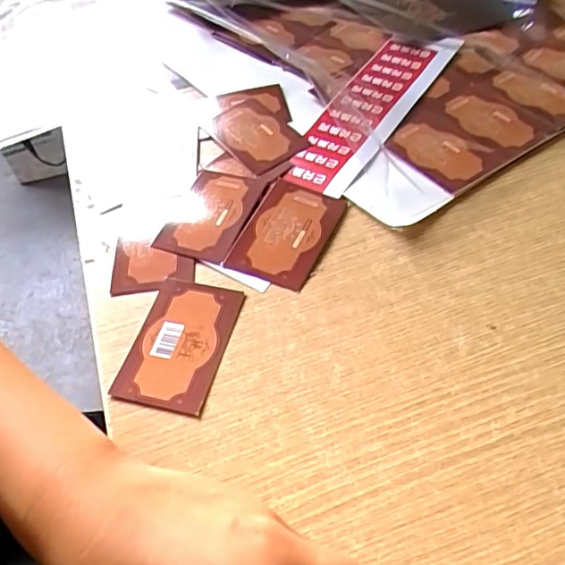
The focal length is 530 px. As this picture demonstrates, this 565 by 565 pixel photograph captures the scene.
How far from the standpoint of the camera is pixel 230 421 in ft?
0.924

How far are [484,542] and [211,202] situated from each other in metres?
0.267

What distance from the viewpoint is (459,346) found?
29.7cm

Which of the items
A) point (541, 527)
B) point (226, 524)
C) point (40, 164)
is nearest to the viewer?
point (226, 524)

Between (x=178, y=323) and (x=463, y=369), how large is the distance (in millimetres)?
167

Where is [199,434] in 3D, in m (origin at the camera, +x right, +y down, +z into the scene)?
(-0.043, 0.080, 0.280)

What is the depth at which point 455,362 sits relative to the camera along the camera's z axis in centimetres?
29.2

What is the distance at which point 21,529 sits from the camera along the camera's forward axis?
0.185 m

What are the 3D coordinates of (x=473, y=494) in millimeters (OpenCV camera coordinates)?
(89, 99, 249)

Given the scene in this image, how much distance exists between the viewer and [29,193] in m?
1.715

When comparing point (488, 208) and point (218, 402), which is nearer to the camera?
point (218, 402)

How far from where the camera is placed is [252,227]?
361 millimetres

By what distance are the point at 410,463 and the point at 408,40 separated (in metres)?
0.389

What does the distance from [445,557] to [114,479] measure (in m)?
0.146

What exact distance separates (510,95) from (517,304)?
212 millimetres

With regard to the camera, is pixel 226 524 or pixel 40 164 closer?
pixel 226 524

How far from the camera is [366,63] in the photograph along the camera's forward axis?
47.3 cm

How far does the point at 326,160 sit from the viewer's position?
403 mm

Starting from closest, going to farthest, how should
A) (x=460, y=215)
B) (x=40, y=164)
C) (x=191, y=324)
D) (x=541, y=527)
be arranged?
1. (x=541, y=527)
2. (x=191, y=324)
3. (x=460, y=215)
4. (x=40, y=164)

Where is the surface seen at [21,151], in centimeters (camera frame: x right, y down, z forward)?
(-79.8, -40.0, 162.6)

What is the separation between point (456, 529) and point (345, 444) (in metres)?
0.062

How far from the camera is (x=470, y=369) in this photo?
289 mm

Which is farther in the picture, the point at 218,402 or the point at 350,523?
the point at 218,402
